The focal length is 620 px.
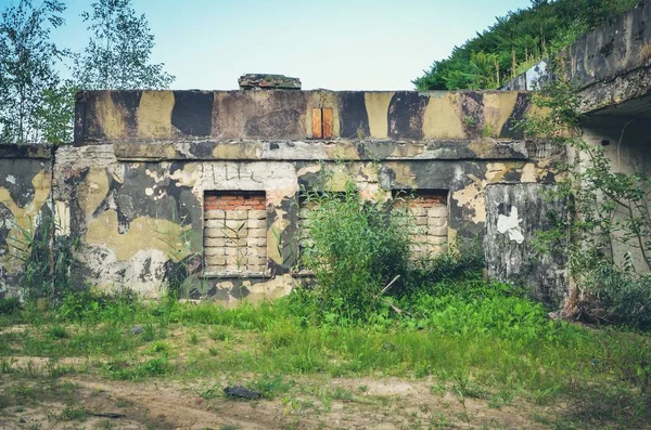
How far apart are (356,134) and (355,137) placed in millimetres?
35

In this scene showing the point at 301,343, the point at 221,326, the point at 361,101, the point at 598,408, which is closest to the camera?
the point at 598,408

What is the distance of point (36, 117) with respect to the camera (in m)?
15.4

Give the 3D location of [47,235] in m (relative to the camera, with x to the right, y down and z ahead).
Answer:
(-3.94, 0.29, 8.73)

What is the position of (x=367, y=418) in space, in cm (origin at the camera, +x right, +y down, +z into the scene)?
(28, 135, 407)

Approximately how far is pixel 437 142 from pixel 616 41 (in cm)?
256

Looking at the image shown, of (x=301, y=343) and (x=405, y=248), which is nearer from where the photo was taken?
(x=301, y=343)

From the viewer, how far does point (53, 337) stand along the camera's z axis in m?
6.61

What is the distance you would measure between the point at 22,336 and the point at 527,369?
5212 millimetres

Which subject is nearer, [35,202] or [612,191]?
[612,191]

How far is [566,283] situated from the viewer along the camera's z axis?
7793mm

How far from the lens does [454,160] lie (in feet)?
28.6

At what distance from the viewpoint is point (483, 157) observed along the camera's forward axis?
8.67 metres

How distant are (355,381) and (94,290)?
4.94 meters

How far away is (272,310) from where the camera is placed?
7.71 m

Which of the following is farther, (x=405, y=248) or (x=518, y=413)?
(x=405, y=248)

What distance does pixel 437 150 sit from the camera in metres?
8.68

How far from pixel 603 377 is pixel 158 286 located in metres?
5.82

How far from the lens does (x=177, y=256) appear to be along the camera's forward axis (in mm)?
8609

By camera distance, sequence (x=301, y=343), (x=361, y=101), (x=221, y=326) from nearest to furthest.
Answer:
1. (x=301, y=343)
2. (x=221, y=326)
3. (x=361, y=101)

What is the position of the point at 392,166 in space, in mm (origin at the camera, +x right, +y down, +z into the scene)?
(940, -688, 8703)

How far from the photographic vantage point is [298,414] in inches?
162

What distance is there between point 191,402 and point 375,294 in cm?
350
